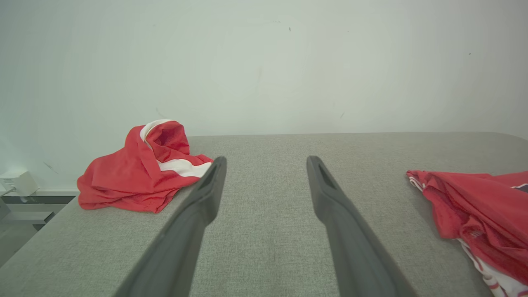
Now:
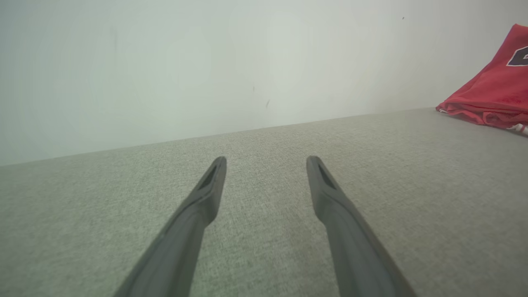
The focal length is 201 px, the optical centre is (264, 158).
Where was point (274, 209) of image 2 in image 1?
[342, 167]
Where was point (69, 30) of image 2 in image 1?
[243, 73]
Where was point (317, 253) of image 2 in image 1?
[355, 179]
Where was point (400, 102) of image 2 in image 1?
[466, 131]
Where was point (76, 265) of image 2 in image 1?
[279, 169]
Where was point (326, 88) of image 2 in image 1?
[392, 113]
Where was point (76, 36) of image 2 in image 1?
[245, 76]
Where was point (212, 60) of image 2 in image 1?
[312, 91]
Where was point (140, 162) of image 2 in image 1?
[284, 144]
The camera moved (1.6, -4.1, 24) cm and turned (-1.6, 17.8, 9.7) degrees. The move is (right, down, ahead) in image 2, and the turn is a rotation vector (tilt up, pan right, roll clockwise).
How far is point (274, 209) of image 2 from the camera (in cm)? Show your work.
In image 1: (342, 167)
Lens distortion: small
Without the rotation = (342, 167) rotated by (1.6, -17.8, -9.7) degrees = (276, 154)
Parallax in y = 154 - 209 = -55 px
Pixels from centre = 154 - 158 = -4 px
Depth = (focal length * move down - pixels from centre * move ahead) / parallax = (201 * (-4.1) - (-4) * 24) / (-55) = (-824.1 - (-96)) / (-55) = -728.1 / (-55) = 13.2 cm
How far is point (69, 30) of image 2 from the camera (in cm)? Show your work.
In image 1: (243, 73)
Lens distortion: too large to triangulate
Depth by eye: about 28.2 cm
